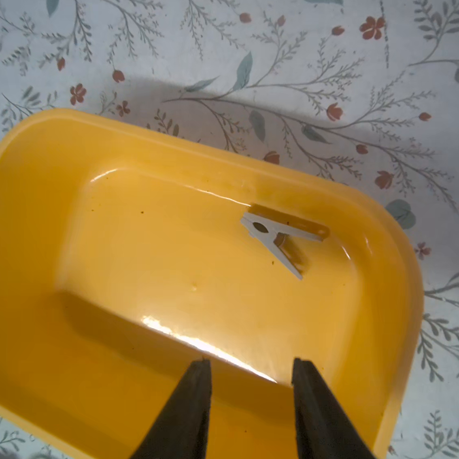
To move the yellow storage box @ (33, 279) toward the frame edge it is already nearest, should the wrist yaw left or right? right
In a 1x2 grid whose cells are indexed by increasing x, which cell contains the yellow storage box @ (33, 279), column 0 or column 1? column 0
